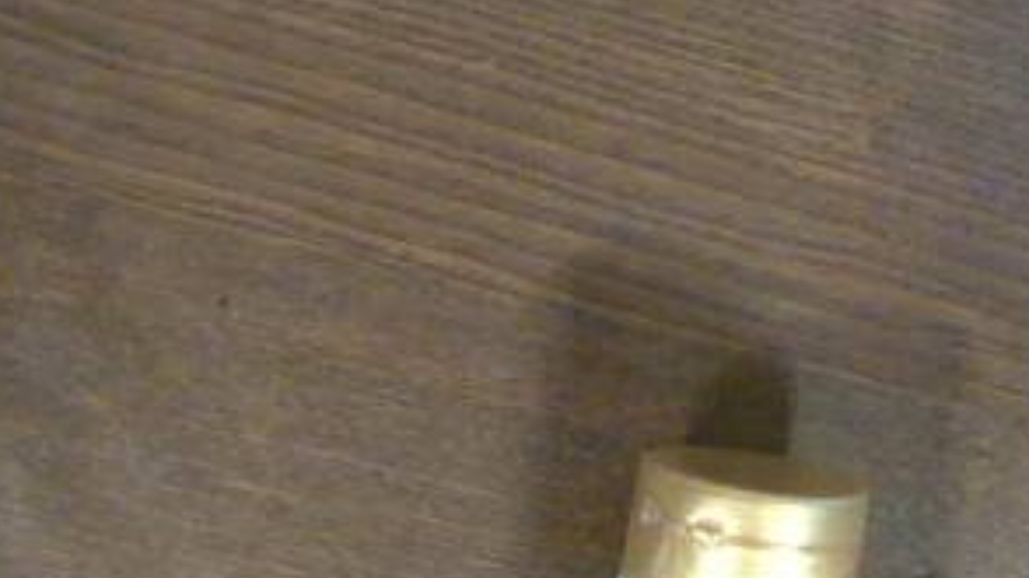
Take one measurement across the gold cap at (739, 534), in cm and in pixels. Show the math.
True size ≈ 4.4 cm
Edge pixels: (634, 514), (858, 557)
Size in pixels = √((858 − 634)² + (557 − 514)²) = 228 px
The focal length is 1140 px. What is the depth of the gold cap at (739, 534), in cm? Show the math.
Depth = focal length × true size / size in pixels = 1140 × 4.4 / 228 = 22.0 cm
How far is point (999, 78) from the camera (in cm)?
25.8
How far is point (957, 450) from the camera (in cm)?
26.5
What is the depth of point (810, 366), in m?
0.261
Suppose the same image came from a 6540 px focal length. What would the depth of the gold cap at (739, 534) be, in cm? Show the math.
Depth = focal length × true size / size in pixels = 6540 × 4.4 / 228 = 126.2 cm
